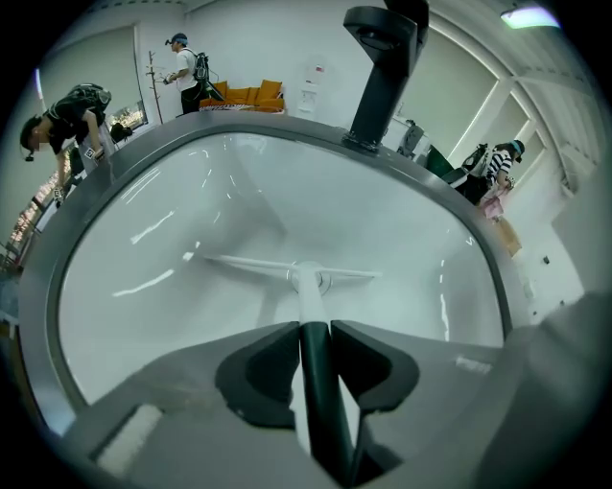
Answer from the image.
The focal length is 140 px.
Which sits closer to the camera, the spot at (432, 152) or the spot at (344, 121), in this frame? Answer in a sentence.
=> From the camera's viewpoint, the closer of the spot at (432, 152) and the spot at (344, 121) is the spot at (432, 152).
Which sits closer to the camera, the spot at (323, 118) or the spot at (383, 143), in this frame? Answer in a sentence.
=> From the camera's viewpoint, the closer of the spot at (323, 118) and the spot at (383, 143) is the spot at (383, 143).
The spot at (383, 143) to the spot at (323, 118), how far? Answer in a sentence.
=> A string stretched from the spot at (383, 143) to the spot at (323, 118) would measure 3.6 feet.
